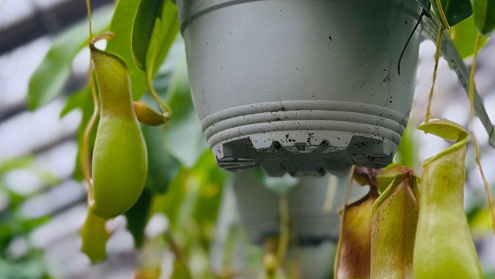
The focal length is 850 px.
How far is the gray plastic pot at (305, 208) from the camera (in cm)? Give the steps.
Edge pixels: (234, 197), (343, 204)
True size ≈ 15.6 cm
Size in pixels = √((343 − 234)² + (204 − 197)²) = 109 px
Distance = focal length × true size / size in pixels = 850 × 15.6 / 109 = 121.7 cm
